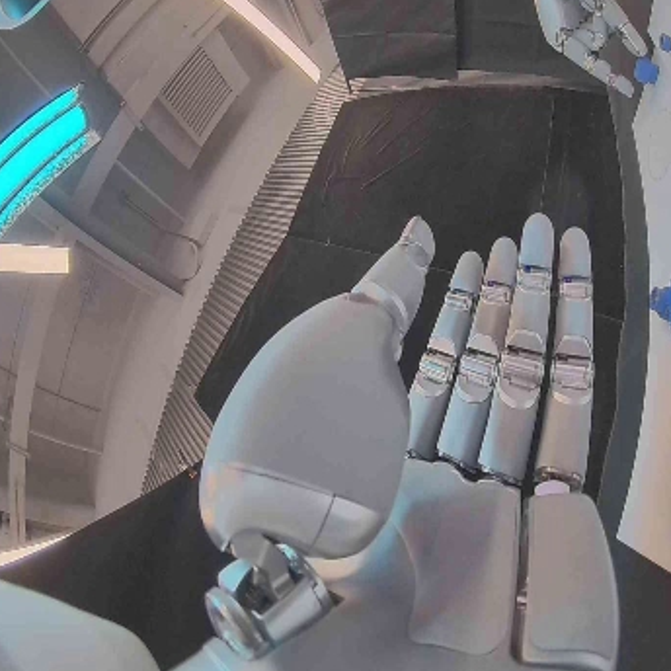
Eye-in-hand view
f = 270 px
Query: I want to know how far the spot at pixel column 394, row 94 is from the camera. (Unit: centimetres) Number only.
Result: 106
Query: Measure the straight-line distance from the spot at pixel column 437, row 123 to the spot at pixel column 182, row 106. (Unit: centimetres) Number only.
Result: 175
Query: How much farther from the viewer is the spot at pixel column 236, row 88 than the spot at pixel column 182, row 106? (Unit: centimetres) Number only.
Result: 24
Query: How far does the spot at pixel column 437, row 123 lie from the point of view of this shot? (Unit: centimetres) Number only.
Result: 87
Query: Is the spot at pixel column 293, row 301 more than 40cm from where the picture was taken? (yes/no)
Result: yes
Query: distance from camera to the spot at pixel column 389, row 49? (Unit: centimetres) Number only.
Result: 92
